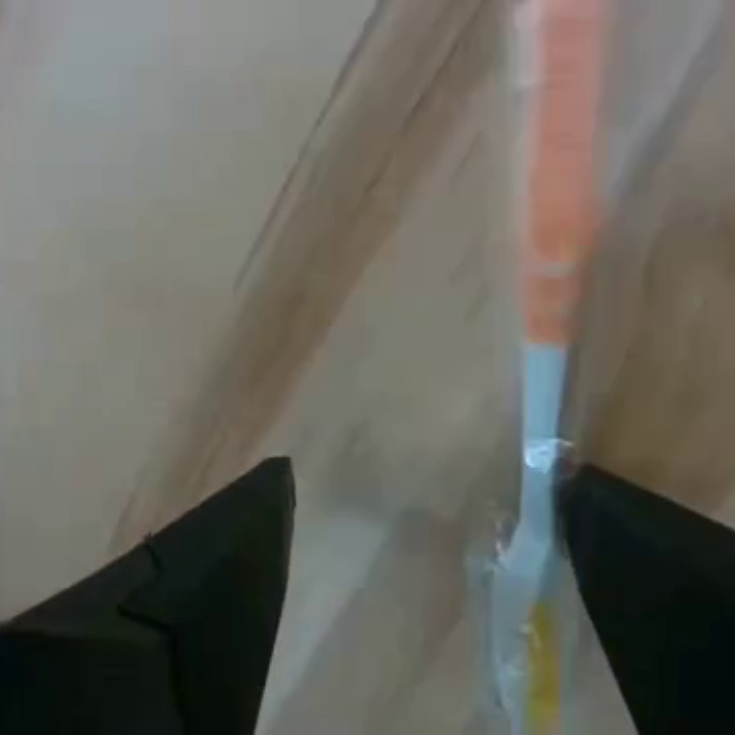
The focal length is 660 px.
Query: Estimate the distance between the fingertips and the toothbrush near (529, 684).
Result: 4.2 cm
